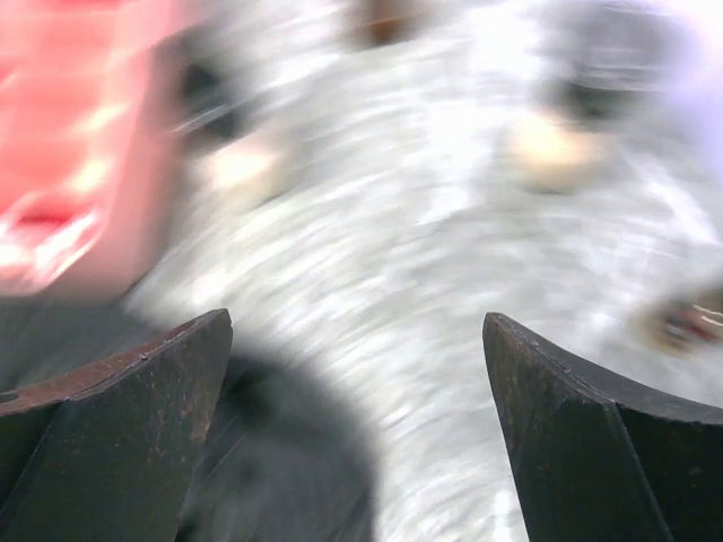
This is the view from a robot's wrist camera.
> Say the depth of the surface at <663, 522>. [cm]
6.0 centimeters from the camera.
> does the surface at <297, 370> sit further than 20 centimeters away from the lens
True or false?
true
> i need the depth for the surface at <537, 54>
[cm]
About 39.4 centimeters from the camera.
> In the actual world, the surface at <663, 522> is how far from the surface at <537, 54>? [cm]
Approximately 41.7 centimeters.
